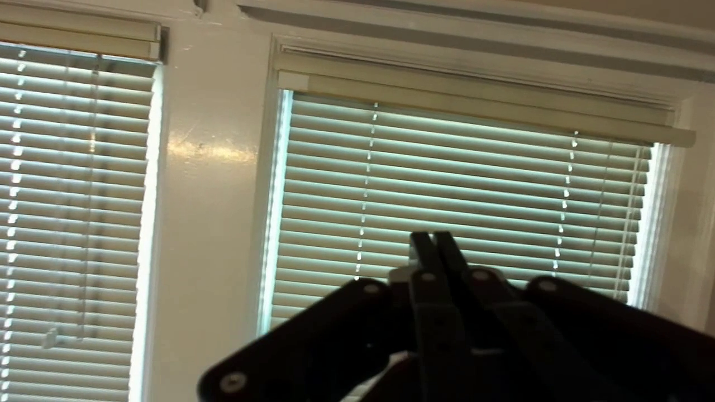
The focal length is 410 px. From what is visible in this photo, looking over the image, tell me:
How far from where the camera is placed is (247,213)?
0.599 meters

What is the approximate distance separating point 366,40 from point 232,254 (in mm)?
367

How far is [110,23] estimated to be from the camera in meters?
0.556

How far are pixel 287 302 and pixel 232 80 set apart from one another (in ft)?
1.123

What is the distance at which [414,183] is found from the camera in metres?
0.631

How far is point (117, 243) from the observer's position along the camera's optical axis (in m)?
0.616

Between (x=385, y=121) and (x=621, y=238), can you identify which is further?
(x=621, y=238)

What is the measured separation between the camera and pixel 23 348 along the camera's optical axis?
0.619 metres

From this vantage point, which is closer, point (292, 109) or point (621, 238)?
point (292, 109)

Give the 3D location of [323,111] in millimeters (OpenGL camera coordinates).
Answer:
(-55, 138, -609)

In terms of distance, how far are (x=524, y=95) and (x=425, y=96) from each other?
0.493 ft

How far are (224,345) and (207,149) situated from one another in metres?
0.292

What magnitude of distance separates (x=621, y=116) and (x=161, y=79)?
27.03 inches

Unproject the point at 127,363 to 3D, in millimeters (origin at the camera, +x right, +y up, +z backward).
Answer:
(-359, -245, -631)

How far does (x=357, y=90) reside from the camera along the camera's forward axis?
1.934ft

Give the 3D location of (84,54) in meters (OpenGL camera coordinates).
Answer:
(-0.384, 0.207, -0.571)

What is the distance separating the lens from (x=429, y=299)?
0.356ft

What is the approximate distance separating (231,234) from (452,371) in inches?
22.08

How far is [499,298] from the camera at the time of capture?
0.111 meters

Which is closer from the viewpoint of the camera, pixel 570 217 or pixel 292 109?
pixel 292 109

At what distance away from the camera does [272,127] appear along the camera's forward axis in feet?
1.955
